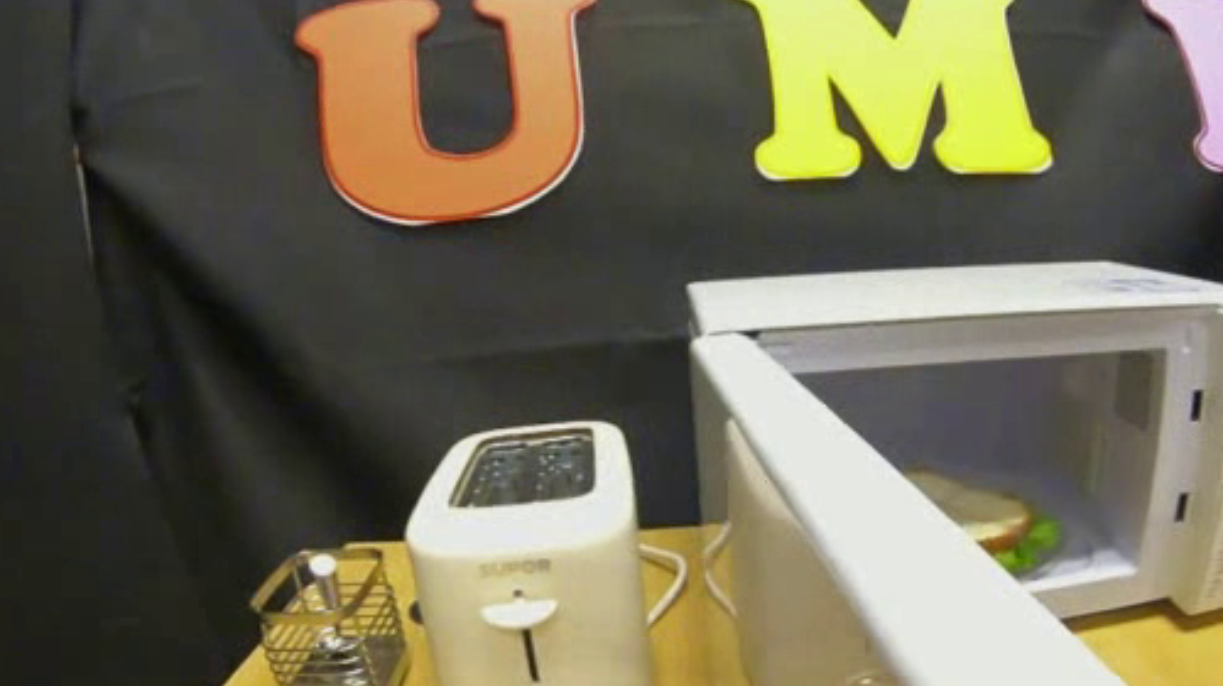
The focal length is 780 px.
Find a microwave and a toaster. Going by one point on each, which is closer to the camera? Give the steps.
Microwave: at (1084, 388), depth ~ 48.3 cm
Toaster: at (528, 527), depth ~ 36.3 cm
Depths: 36.3 < 48.3
Closer to the camera: toaster
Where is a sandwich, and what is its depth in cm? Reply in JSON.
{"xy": [996, 515], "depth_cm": 45.4}
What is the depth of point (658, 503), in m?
0.775
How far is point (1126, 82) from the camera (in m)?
0.676
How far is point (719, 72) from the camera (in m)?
0.704
